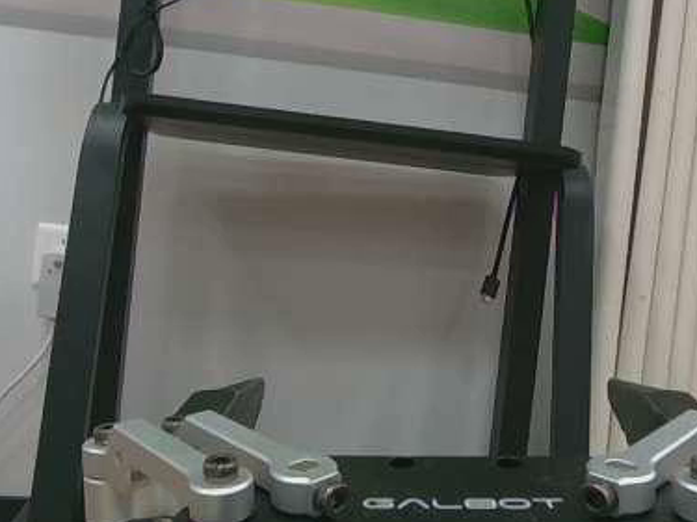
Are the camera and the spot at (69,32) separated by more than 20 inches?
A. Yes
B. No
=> A
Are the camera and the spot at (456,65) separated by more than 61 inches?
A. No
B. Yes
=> A
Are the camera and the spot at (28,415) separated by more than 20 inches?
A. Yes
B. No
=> A
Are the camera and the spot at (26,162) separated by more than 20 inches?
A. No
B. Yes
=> B
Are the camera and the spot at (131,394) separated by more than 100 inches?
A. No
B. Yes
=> A
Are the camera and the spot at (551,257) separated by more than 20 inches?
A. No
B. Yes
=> B
